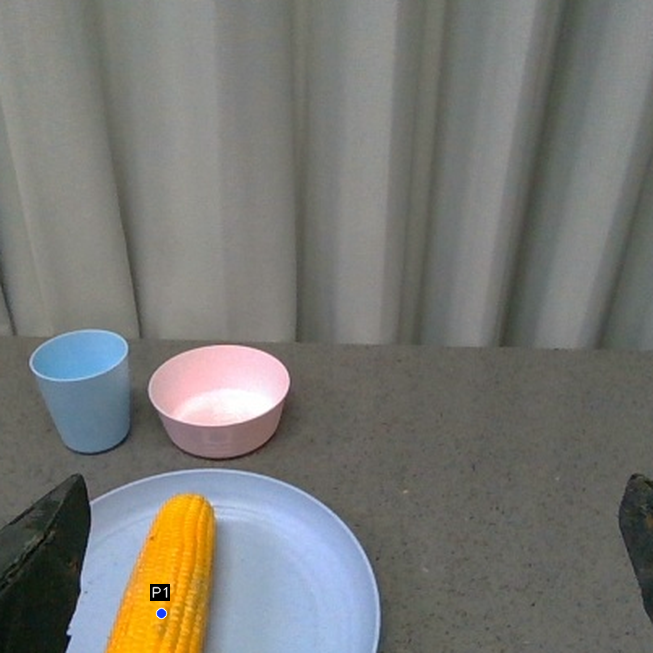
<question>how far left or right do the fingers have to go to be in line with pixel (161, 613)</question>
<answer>The left/right gap between the gripper fingers and pixel (161, 613) measures 3.1 in to the left.</answer>
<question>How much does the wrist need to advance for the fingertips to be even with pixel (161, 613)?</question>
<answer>Along the tool axis, pixel (161, 613) sits beyond the tool tip by 6.0 in.</answer>
